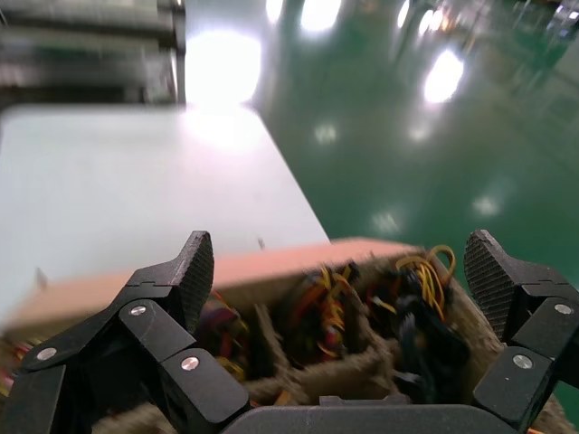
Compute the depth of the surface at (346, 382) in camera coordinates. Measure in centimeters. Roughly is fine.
33
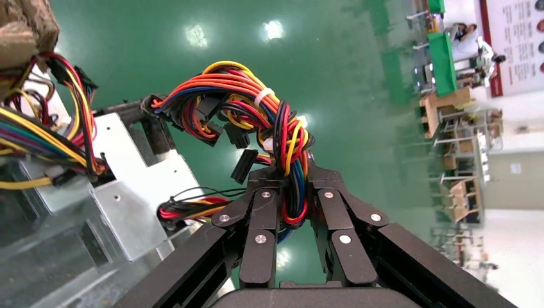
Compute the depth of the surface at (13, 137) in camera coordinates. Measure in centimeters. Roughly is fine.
24
